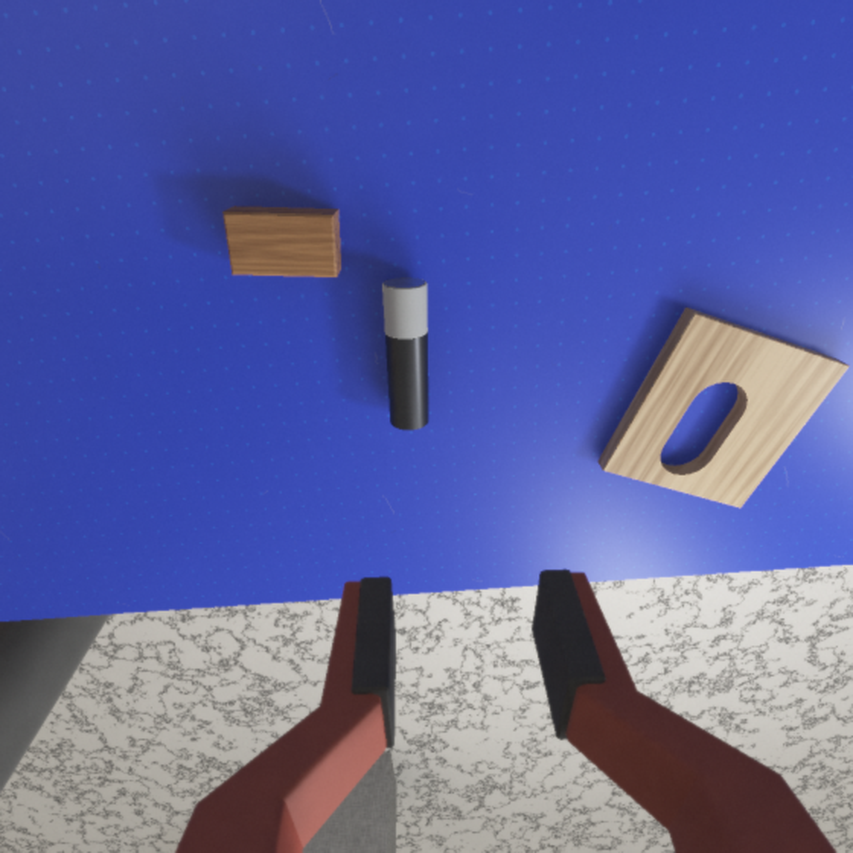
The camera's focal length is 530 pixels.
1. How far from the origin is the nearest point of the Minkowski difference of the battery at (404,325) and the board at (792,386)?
0.092m
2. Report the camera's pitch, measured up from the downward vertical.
30 degrees
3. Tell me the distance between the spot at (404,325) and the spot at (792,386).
0.182m
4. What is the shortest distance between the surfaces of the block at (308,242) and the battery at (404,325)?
0.018m
